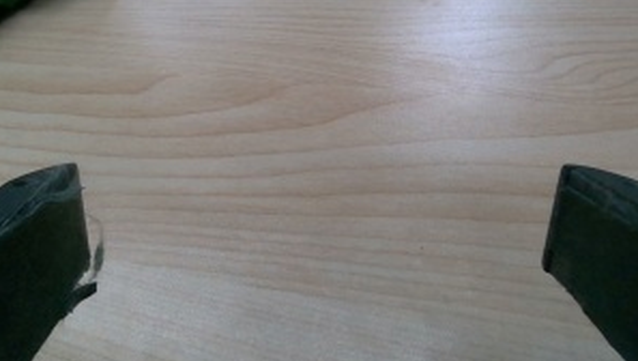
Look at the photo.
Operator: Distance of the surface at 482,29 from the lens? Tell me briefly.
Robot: From the viewpoint of this photo, the surface at 482,29 is 0.197 meters away.
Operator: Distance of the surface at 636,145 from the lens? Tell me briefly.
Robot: From the viewpoint of this photo, the surface at 636,145 is 0.156 meters away.
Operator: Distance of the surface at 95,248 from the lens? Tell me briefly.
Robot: From the viewpoint of this photo, the surface at 95,248 is 0.142 meters away.
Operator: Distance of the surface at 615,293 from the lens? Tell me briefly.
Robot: From the viewpoint of this photo, the surface at 615,293 is 0.079 meters away.
